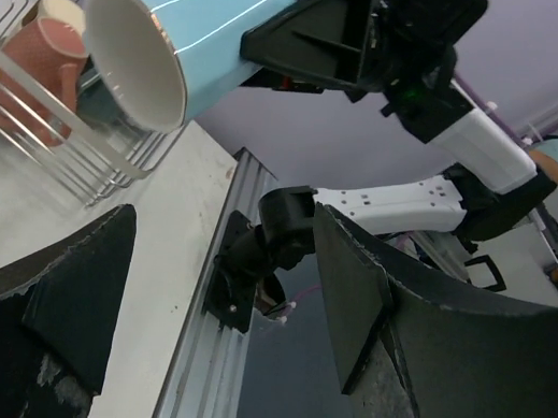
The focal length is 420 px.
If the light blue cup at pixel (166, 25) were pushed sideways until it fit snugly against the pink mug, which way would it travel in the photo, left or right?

left

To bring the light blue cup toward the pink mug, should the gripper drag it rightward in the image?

no

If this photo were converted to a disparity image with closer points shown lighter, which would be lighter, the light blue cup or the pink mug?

the light blue cup

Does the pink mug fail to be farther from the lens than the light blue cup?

no

